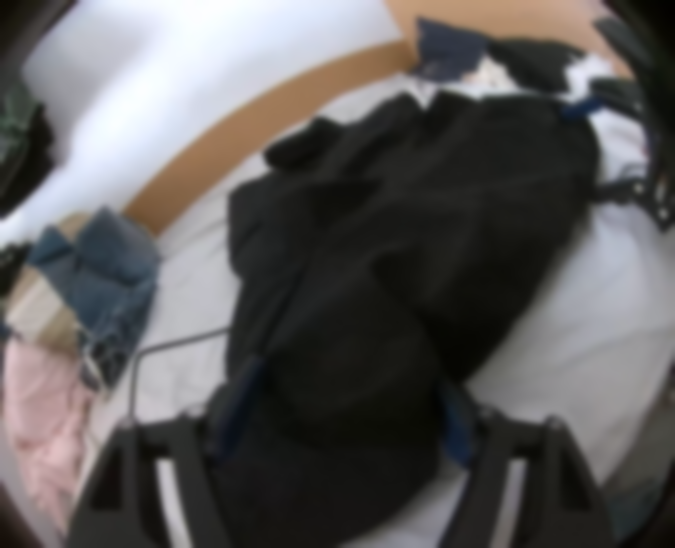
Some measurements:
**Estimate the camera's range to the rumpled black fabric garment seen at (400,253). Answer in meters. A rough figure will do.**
0.11 metres

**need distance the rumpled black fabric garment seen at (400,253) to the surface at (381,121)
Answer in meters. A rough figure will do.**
0.22 metres

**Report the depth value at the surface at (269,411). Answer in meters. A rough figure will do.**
0.10 metres

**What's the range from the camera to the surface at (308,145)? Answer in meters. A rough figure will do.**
0.31 metres

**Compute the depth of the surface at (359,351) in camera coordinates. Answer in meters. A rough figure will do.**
0.10 metres

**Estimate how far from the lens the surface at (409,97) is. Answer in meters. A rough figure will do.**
0.27 metres

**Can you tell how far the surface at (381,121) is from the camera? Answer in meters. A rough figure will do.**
0.24 metres

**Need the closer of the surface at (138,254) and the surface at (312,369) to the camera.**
the surface at (312,369)

